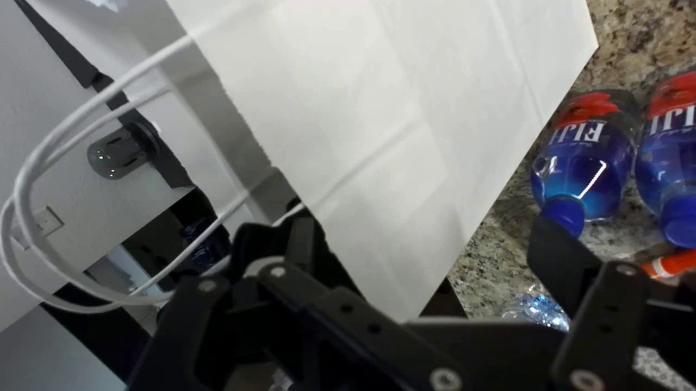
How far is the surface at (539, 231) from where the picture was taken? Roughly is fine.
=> 15 centimetres
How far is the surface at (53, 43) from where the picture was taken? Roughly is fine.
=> 116 centimetres
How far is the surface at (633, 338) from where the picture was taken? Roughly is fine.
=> 8 centimetres
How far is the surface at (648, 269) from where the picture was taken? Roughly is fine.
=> 33 centimetres
